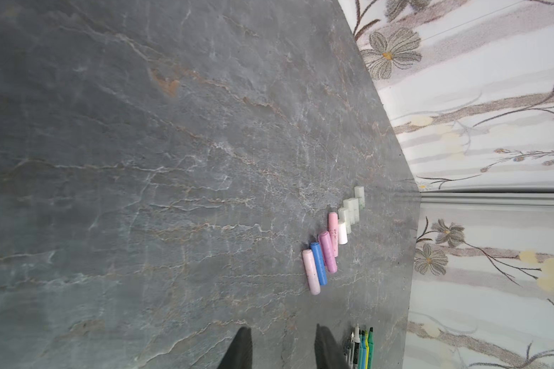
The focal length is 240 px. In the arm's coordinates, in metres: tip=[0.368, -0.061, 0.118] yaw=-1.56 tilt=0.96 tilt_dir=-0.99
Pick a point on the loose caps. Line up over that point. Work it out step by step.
Loose caps: at (325, 248)
Spot straight below the gripper: (158, 280)
Offset right in the picture ≈ 0.204 m
Offset up in the picture ≈ -0.008 m (as if seen from straight overhead; perspective puts the point's pixel above the landing spot)
Picture right, in the arm's axes = (cos(yaw), sin(yaw)) = (cos(-1.56), sin(-1.56)) = (0.011, -1.000)
Picture up, in the arm's axes = (-sin(yaw), cos(yaw)) = (1.000, 0.011)
Move = offset right × picture right + offset up × picture up = 0.204 × (0.011, -1.000) + (-0.008) × (1.000, 0.011) = (-0.006, -0.204) m
New position = tip + move = (0.368, -0.061) + (-0.006, -0.204) = (0.362, -0.265) m
Distance to move = √((-0.006)² + (-0.204)²) = 0.204 m
Lined up before the move (within 0.02 m)? 0.204 ≥ 0.02, so no
